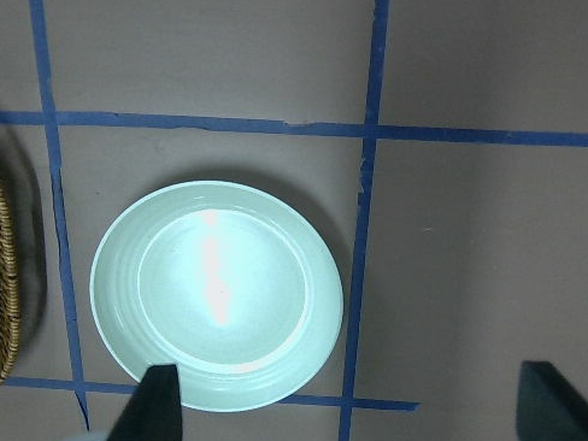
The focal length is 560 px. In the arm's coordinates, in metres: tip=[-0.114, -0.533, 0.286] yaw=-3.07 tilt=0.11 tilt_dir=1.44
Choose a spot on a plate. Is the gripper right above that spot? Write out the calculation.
Plate: pixel (216, 281)
Where the gripper would land: (338, 180)
Offset right in the image ≈ -0.097 m
Offset up in the image ≈ -0.080 m
Image right, in the arm's axes = (cos(yaw), sin(yaw)) = (cos(-3.07), sin(-3.07)) = (-0.997, -0.072)
Image up, in the arm's axes = (-sin(yaw), cos(yaw)) = (0.072, -0.997)
Move = offset right · image right + offset up · image up = -0.097 · (-0.997, -0.072) + (-0.080) · (0.072, -0.997) = (0.091, 0.087) m
Target = tip + move = (-0.114, -0.533) + (0.091, 0.087) = (-0.023, -0.446) m
Distance to move = √(0.091² + 0.087²) = 0.126 m
Lined up (within 0.02 m)? 0.126 ≥ 0.02, so no
